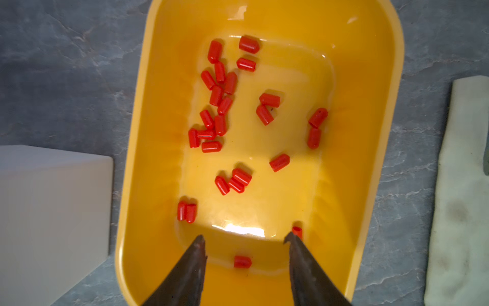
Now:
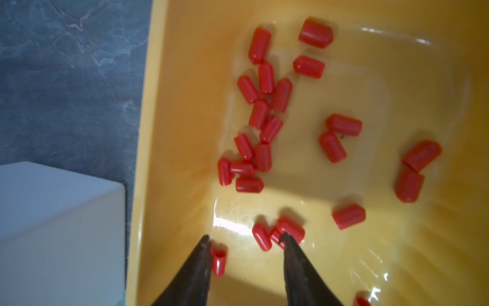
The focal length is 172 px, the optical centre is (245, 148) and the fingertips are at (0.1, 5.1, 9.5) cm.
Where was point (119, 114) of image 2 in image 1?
[111, 102]
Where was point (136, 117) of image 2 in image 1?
[125, 103]
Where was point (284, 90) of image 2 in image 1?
[231, 79]
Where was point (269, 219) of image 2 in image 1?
[227, 173]
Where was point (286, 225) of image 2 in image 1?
[237, 172]
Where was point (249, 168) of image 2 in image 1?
[210, 134]
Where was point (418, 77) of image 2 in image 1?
[312, 70]
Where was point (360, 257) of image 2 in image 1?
[290, 193]
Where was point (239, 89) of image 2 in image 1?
[202, 80]
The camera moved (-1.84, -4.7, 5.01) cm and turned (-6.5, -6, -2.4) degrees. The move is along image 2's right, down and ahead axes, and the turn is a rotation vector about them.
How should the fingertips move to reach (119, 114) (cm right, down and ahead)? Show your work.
Same point in image 1: (111, 102)
Lens distortion: small, but non-square pixels can throw off triangulation
Depth ≈ 14.0 cm
Right of the camera ≈ -10.3 cm
Down from the camera ≈ -2.6 cm
From the fingertips = (right, down, depth) − fingertips = (-10.3, -2.6, 14.0) − (0.1, 5.1, 9.5) = (-10.4, -7.7, 4.5) cm
Would closing now pinch that exact spot? no
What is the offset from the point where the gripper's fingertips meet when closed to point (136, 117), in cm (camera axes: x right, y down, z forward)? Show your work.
Same point in image 1: (125, 103)
Lens distortion: small
With the camera's turn undone = (125, 103) rotated by (6.5, 6, 2.4) degrees = (149, 81)
Disparity in y = 81 − 117 = -36 px
Pixels from centre = 81 − 148 = -67 px
Depth = (focal length × move down − pixels from centre × move ahead) / disparity = (172 × (-4.7) − (-67) × 5.01) / (-36) = (-808.4 − (-335.67)) / (-36) = -472.73 / (-36) = 13.1 cm
Right of the camera ≈ -8.4 cm
Down from the camera ≈ -2.2 cm
From the fingertips = (right, down, depth) − fingertips = (-8.4, -2.2, 13.1) − (0.1, 5.1, 9.5) = (-8.5, -7.3, 3.6) cm
Would closing now pinch that exact spot? no
